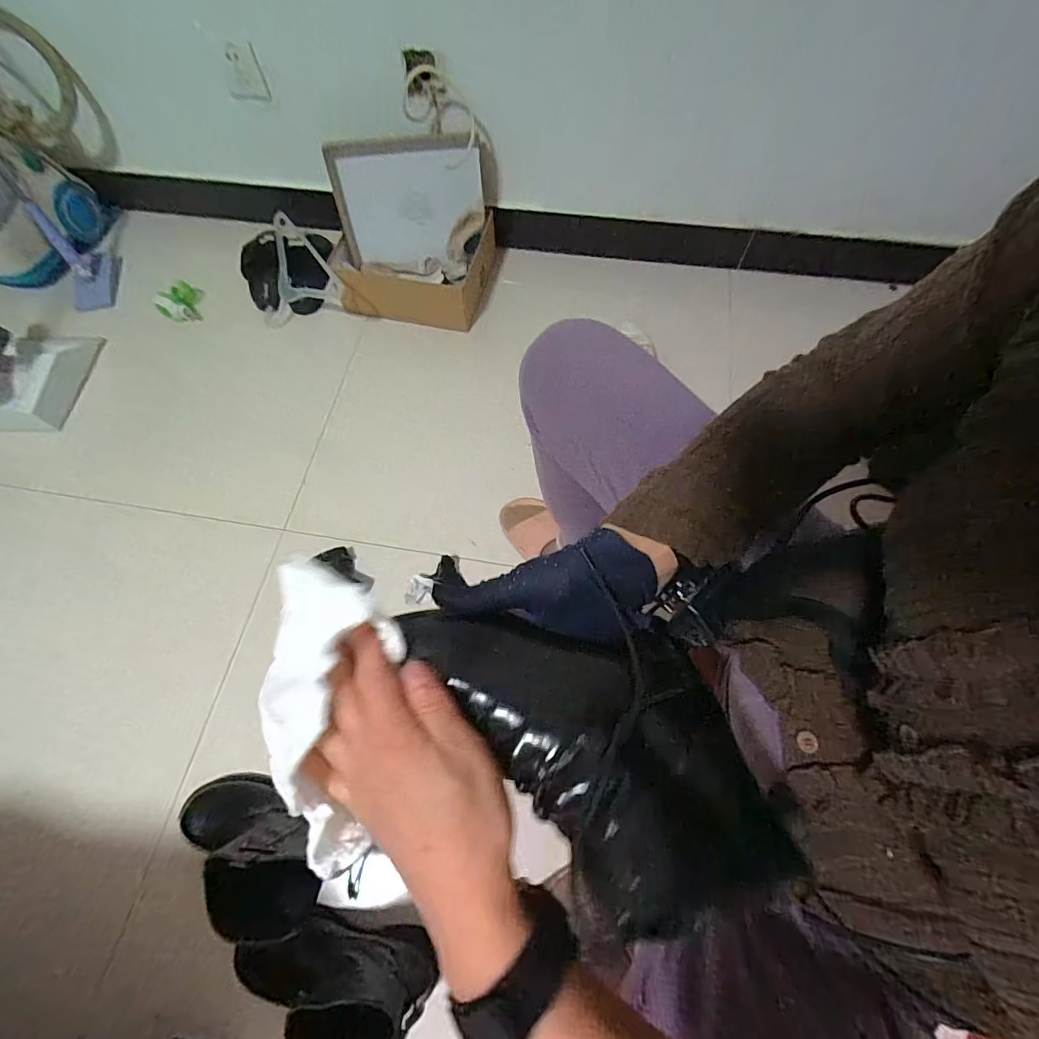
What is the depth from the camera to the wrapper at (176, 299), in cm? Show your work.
Edges: (154, 301), (202, 301)
Actual span parallel to the image plane ≈ 11.1 cm
Apparent span = 202 - 154 = 48 px
Focal length ≈ 480 px
Depth = focal length · actual span / apparent span = 480 · 11.1 / 48 = 111.0 cm
